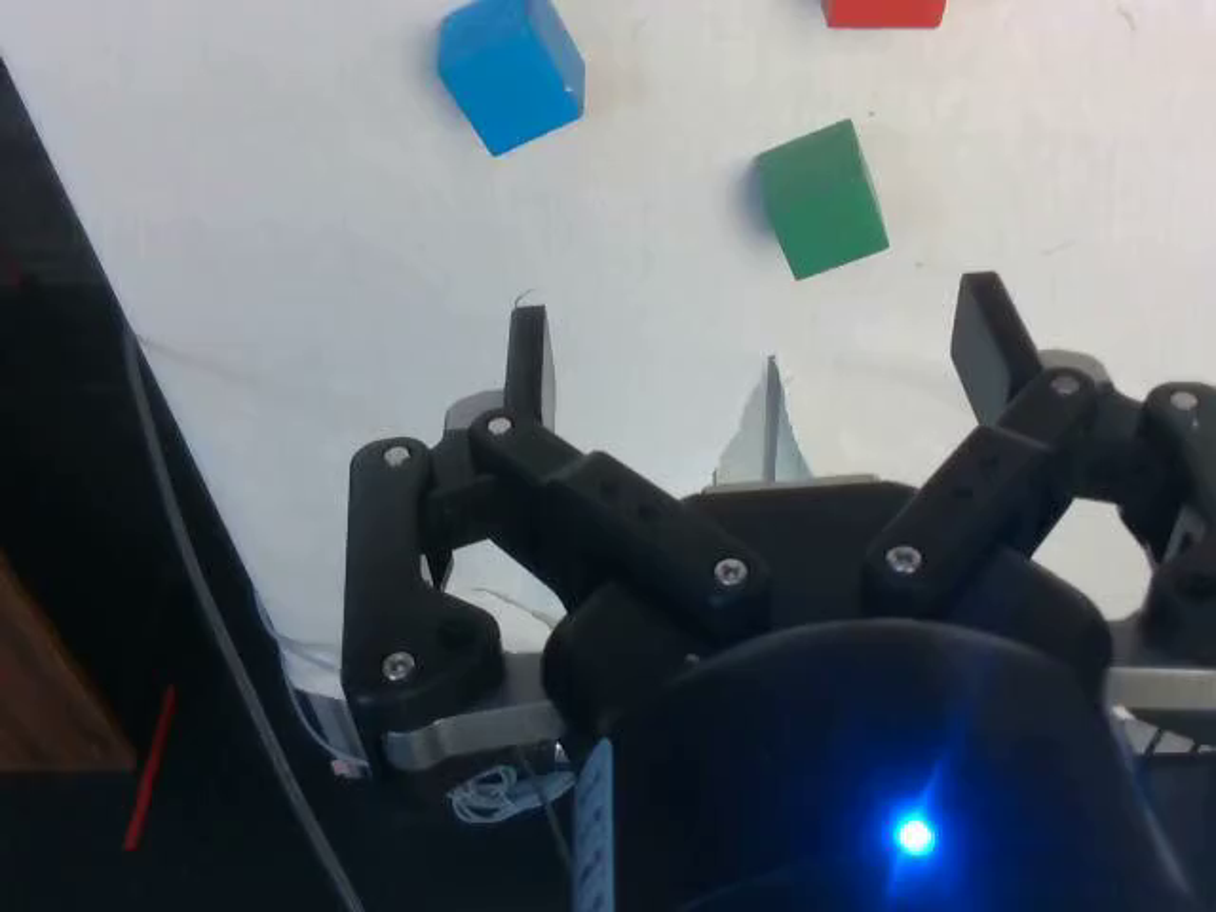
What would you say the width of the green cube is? 2.0 in
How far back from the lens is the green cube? 22.2 in
